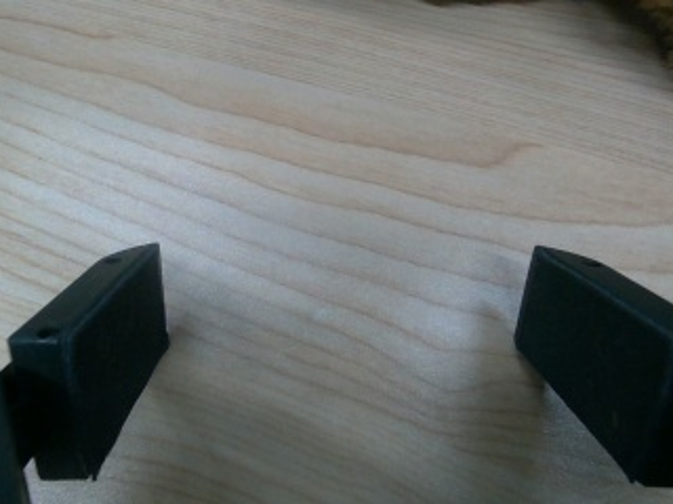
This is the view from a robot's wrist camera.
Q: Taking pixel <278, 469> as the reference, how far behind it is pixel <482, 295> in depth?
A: 2.1 cm.
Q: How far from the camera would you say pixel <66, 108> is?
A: 12.9 cm.
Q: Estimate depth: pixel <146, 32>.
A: 14.6 cm.
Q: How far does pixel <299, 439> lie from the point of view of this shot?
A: 9.3 cm.
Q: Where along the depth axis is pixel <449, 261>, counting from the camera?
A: 11.4 cm.
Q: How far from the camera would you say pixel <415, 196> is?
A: 12.3 cm.
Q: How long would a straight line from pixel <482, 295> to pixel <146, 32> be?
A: 13.3 cm.
